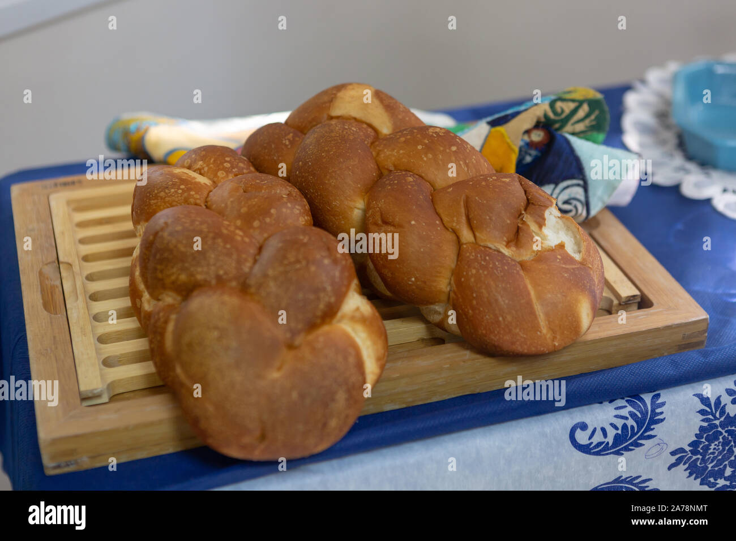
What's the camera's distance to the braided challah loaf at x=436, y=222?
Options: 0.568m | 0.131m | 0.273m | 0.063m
0.568m
